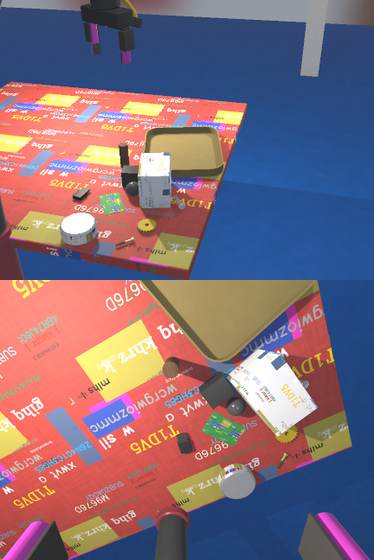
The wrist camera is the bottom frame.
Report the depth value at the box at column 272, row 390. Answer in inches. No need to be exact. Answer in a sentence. From the lens, the box at column 272, row 390 is about 13 in away.
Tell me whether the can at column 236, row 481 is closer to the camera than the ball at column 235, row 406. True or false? False.
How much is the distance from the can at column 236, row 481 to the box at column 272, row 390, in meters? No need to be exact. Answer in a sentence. As the crow flies, the can at column 236, row 481 to the box at column 272, row 390 is 0.24 m.
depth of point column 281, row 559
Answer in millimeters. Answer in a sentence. From the viewpoint of this photo, point column 281, row 559 is 1663 mm away.
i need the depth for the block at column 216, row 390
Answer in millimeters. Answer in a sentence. Seen from the camera, the block at column 216, row 390 lies at a depth of 371 mm.
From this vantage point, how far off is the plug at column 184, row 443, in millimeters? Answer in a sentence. In this image, the depth of the plug at column 184, row 443 is roughly 454 mm.
